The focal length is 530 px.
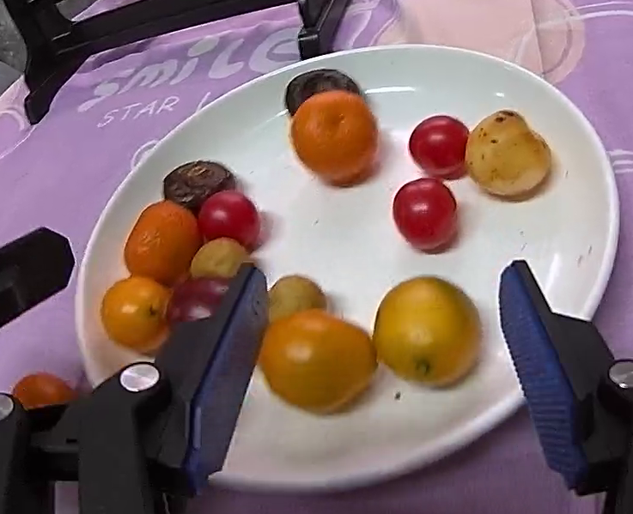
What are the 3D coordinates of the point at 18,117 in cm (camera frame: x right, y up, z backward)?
(-34.4, 13.7, -51.9)

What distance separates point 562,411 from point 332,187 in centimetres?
20.9

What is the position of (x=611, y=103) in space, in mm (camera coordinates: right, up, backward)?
(152, 75, -234)

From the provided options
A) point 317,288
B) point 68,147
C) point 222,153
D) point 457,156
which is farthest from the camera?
point 68,147

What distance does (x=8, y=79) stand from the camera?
3.436ft

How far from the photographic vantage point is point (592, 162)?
19.6cm

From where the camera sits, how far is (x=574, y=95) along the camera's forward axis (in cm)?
24.7

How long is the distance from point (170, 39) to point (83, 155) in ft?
0.560

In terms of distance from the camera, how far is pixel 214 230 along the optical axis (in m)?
0.251

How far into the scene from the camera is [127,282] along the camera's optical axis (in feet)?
0.739

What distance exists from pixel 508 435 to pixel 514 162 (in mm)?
113

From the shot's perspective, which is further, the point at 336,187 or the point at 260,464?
the point at 336,187

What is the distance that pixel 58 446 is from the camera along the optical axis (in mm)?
77

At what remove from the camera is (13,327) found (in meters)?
0.298

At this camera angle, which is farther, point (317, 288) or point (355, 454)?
point (317, 288)

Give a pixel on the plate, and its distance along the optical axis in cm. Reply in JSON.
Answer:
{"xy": [584, 268], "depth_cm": 17.7}

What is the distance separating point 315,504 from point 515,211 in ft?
0.496

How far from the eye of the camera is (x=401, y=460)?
0.149 metres
